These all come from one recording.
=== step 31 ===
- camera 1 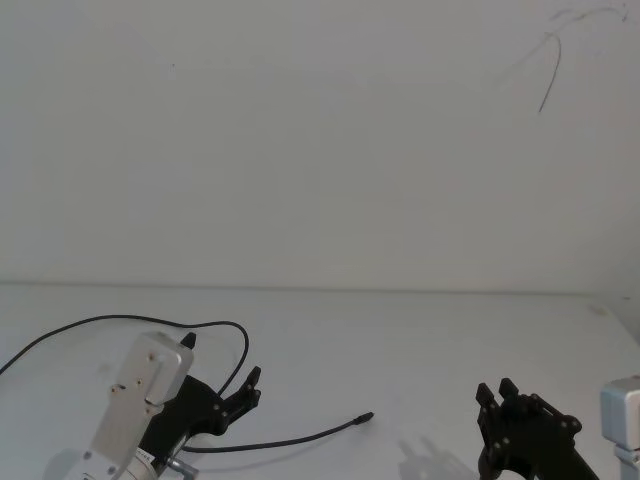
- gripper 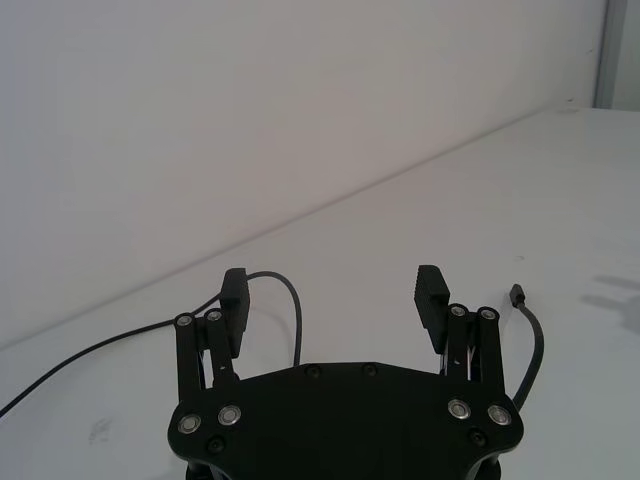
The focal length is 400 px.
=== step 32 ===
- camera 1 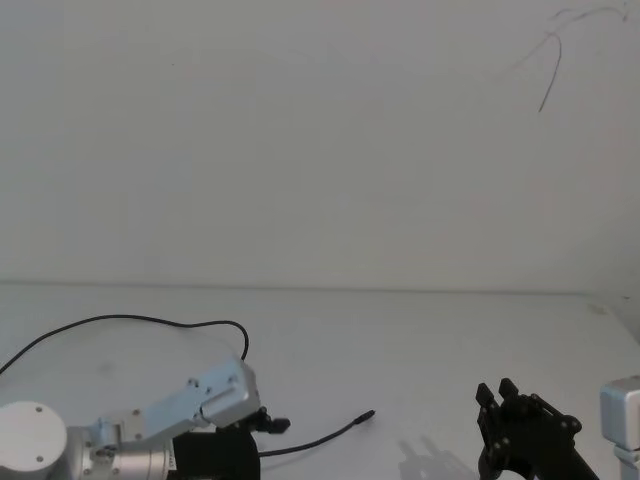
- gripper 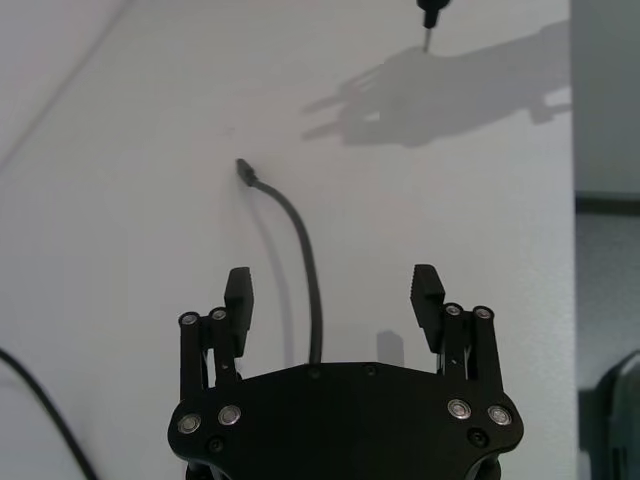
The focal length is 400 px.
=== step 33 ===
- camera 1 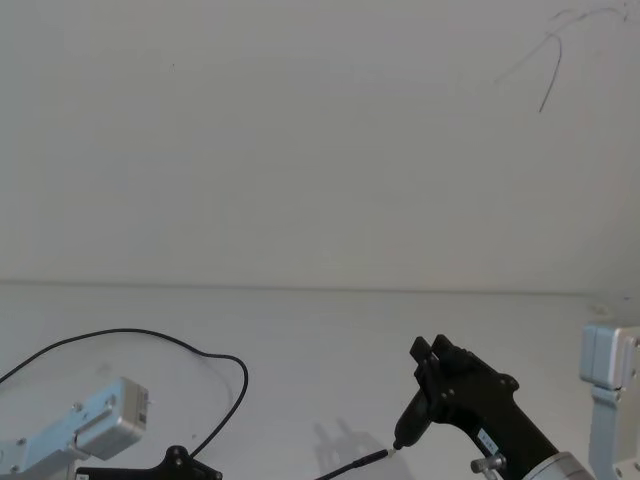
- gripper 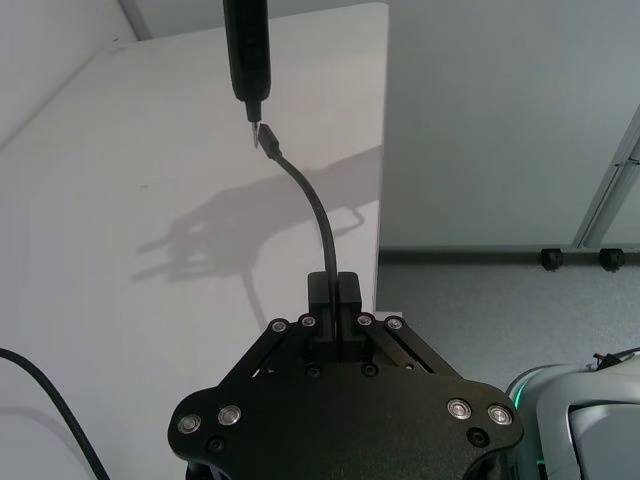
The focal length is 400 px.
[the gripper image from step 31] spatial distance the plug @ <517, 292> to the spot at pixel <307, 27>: 16 inches
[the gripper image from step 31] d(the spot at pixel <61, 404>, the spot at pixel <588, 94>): 45 inches
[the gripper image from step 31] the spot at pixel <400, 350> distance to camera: 13 inches
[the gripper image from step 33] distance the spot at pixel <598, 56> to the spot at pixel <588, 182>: 12 inches
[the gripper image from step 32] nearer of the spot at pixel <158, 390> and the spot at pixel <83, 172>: the spot at pixel <158, 390>
